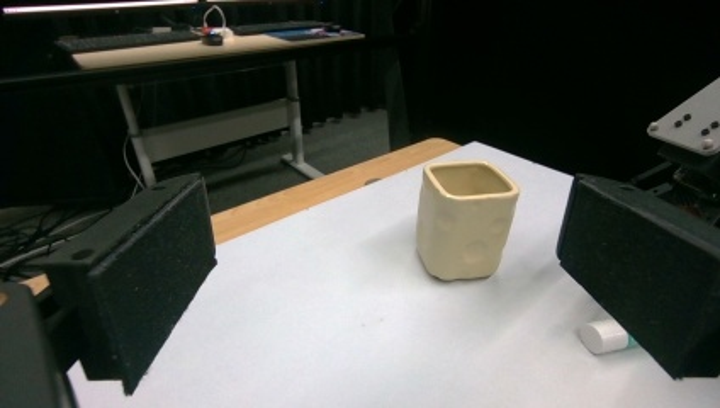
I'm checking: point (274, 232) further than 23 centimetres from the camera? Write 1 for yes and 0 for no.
1
